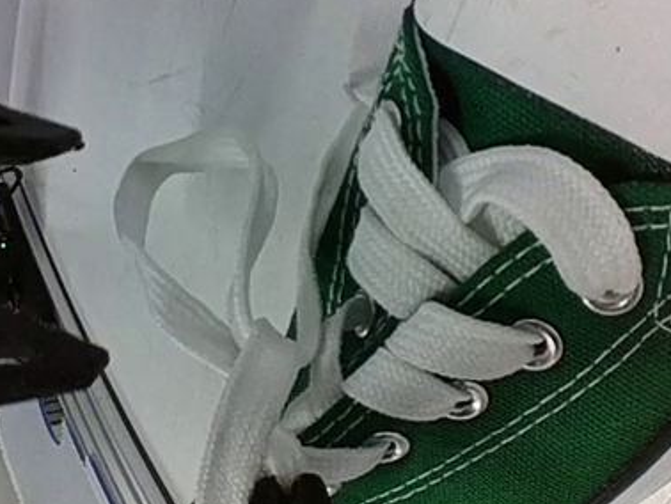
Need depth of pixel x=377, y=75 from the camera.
0.163m.
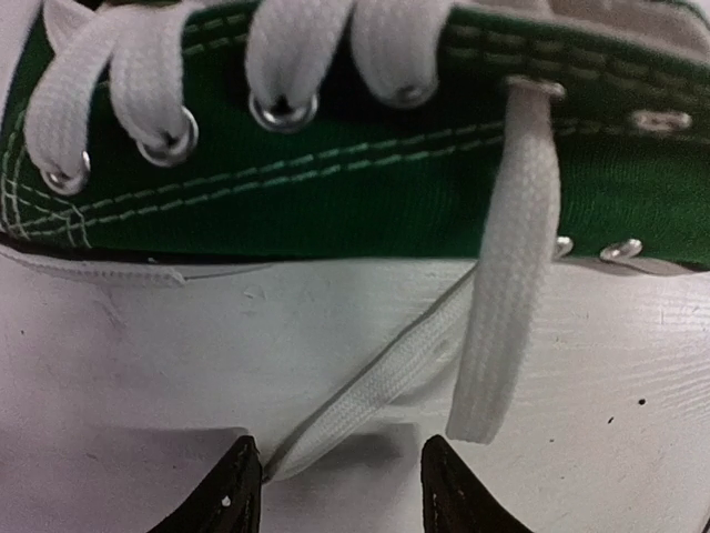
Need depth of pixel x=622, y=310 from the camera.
0.105m.
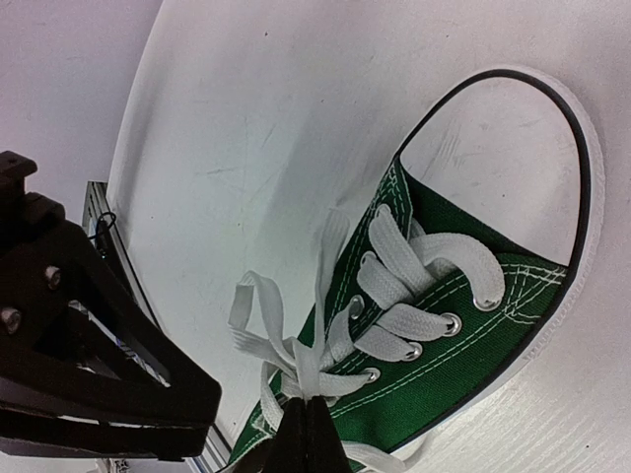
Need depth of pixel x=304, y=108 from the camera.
0.205m.
